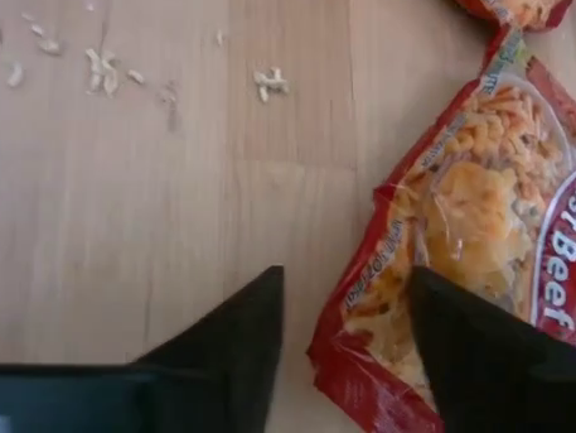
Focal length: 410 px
> To center the gripper's aim on the red Roast Beef noodle packet near 506,232, which vertical direction in the camera picture?
up
